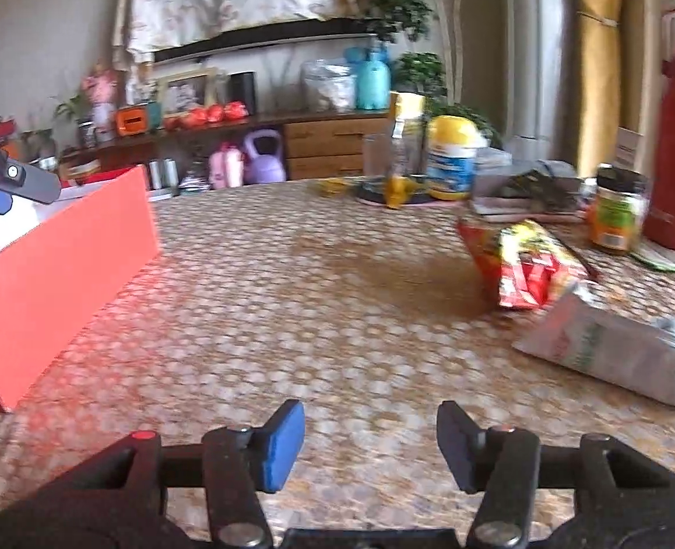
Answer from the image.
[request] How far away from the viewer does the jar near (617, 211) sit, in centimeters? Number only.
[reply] 36.8
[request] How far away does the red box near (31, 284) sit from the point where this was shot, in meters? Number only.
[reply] 0.268
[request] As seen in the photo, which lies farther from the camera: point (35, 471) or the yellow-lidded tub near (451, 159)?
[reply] yellow-lidded tub near (451, 159)
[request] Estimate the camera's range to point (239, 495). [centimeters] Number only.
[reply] 6.6
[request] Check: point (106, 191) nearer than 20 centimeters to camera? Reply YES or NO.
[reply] NO
